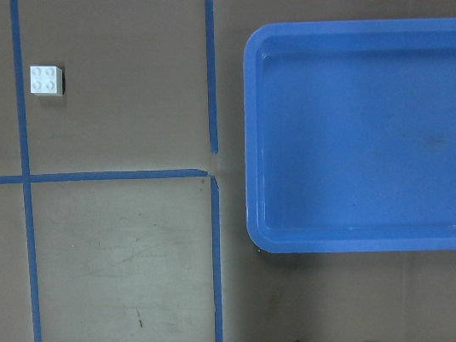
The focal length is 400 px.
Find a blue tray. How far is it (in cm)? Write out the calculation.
Location: (365, 110)
Edge pixels: (363, 22), (367, 250)
Apparent size = √((367 - 363)² + (250 - 22)²) = 228 px
Actual size ≈ 26.1 cm
Distance from the camera = focal length × actual size / apparent size = 400 × 26.1 / 228 = 45.8 cm
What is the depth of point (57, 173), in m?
0.505
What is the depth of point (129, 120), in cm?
49.6
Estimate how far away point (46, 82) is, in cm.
47.9
